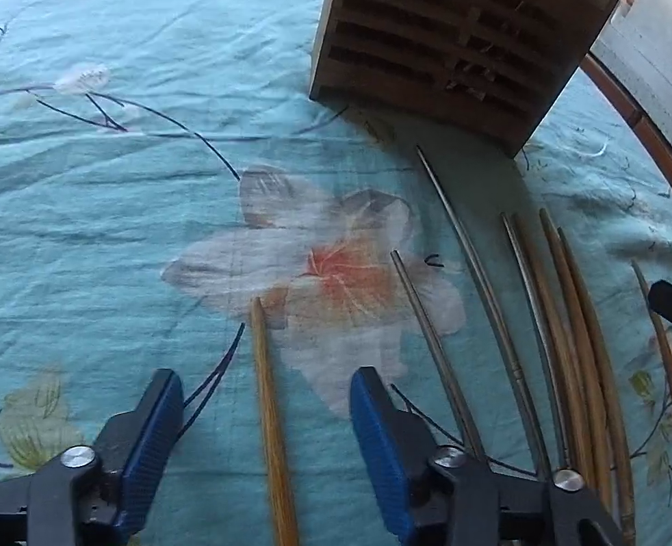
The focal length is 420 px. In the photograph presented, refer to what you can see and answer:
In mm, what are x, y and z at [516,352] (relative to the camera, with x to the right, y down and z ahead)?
(79, 33, 169)

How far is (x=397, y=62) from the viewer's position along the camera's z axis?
204mm

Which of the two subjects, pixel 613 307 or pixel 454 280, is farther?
pixel 613 307

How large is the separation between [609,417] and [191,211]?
0.215m

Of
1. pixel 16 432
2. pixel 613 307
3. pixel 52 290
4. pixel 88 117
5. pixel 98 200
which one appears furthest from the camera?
pixel 613 307

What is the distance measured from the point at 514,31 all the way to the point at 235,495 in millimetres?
240

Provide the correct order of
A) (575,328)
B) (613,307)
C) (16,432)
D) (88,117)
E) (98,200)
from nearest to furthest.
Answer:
(16,432)
(98,200)
(88,117)
(575,328)
(613,307)

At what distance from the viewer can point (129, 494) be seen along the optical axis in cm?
6.5

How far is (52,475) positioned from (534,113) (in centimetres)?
27.8

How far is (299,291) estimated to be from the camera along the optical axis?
0.498 ft

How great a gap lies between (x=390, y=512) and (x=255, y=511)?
48mm

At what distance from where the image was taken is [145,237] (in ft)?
0.471

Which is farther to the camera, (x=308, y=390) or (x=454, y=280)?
(x=454, y=280)

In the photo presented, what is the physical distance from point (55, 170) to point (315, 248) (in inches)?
4.54

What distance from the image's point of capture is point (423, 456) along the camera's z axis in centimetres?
8.2

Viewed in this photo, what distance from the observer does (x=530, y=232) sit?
0.215 meters

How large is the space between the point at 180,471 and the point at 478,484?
8.3 centimetres

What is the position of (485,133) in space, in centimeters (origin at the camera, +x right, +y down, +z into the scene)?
(9.6, -8.5, 24.4)

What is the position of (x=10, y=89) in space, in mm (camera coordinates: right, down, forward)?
(-171, -102, 162)

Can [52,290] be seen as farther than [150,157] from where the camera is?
No

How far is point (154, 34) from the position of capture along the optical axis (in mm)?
218

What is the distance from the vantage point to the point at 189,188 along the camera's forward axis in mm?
162

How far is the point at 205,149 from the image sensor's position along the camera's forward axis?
0.576ft
